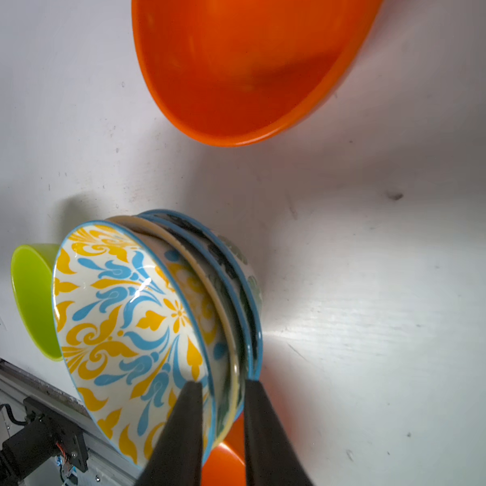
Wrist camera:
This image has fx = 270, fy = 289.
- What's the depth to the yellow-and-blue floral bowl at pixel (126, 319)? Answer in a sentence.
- Measured from the camera, the yellow-and-blue floral bowl at pixel (126, 319) is 18.4cm away.
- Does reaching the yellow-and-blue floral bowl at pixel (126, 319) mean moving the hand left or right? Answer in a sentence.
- With respect to the fingers, the yellow-and-blue floral bowl at pixel (126, 319) is located on the left.
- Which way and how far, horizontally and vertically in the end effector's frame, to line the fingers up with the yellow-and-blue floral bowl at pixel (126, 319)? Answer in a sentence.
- To center the yellow-and-blue floral bowl at pixel (126, 319) on the tool axis, the gripper moves 6.5cm to the left and 3.9cm down.
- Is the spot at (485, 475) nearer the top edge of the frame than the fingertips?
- No.
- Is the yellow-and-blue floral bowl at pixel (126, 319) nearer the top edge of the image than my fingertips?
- Yes.
